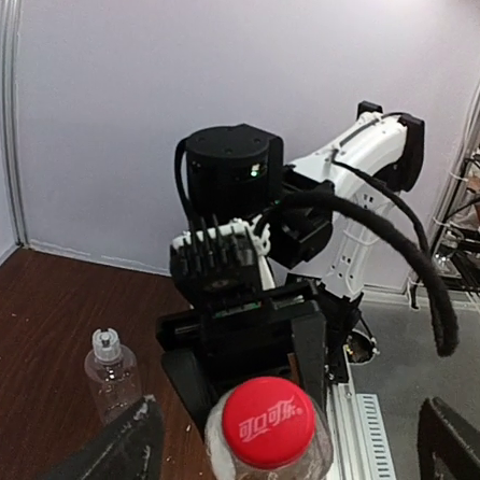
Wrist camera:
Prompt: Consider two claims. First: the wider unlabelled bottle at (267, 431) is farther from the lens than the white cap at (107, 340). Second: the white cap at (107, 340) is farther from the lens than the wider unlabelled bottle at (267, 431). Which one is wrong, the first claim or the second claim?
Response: the first claim

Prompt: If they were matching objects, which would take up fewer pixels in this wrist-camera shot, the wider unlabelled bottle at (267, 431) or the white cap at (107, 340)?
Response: the white cap

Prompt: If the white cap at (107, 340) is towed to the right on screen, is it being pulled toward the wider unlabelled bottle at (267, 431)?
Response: yes

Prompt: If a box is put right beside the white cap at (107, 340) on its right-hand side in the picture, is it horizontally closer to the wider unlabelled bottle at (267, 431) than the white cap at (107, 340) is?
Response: yes

